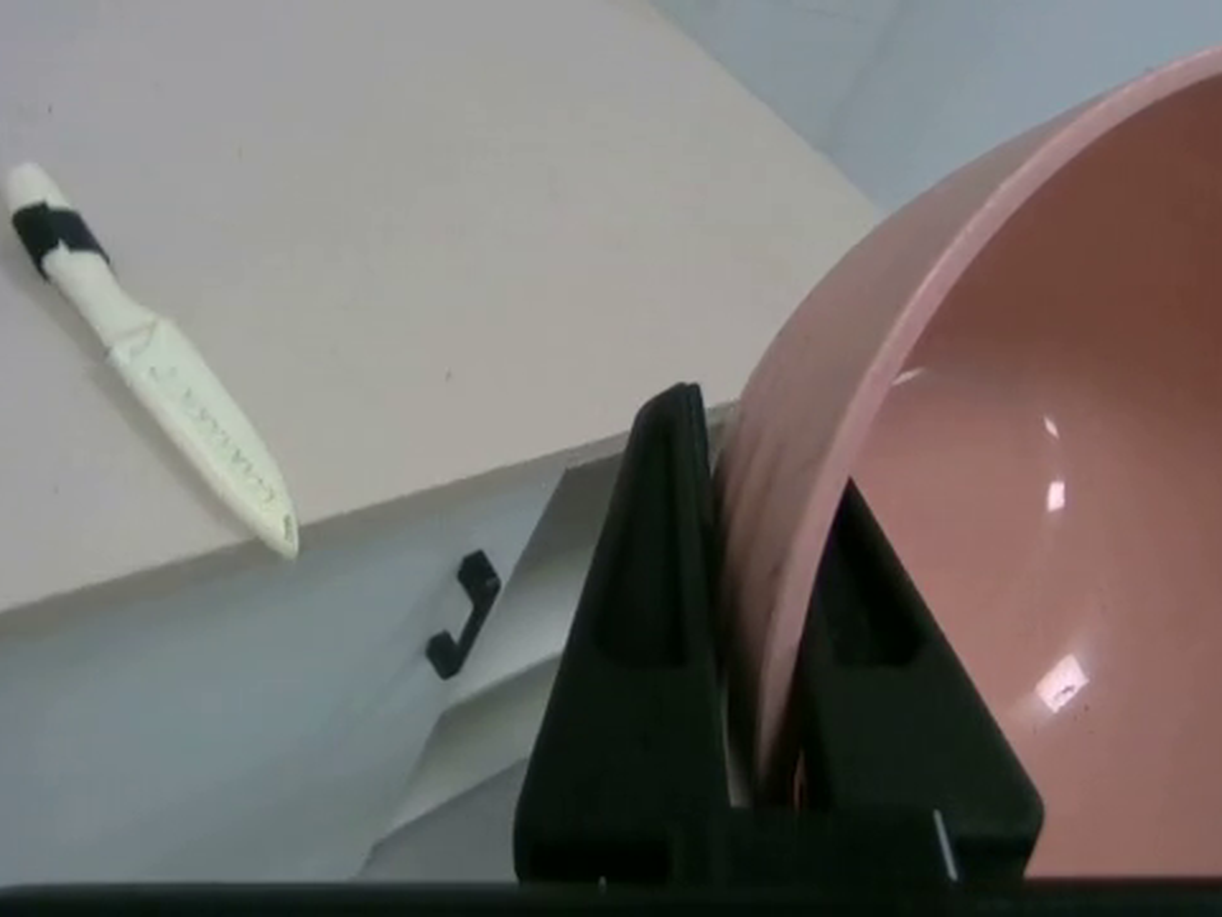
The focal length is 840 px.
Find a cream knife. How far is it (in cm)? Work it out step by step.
Position in the image: (148, 370)
Endpoints: (126, 384), (186, 336)
Span in the image = √((186 - 126)² + (384 - 336)²) = 77 px
Actual span ≈ 2.8 cm
Depth = focal length · actual span / span in the image = 840 · 2.8 / 77 = 30.5 cm
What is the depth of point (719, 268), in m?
0.568
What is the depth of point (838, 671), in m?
0.076
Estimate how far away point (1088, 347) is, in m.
0.158
